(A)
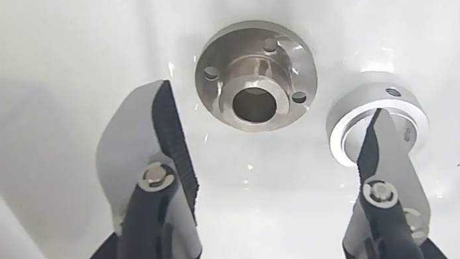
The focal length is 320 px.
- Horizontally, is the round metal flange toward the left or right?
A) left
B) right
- B) right
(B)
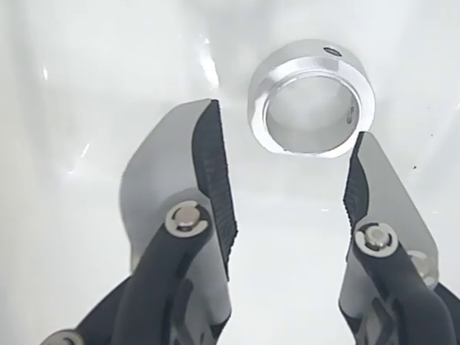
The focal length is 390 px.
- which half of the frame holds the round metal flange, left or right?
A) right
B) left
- A) right
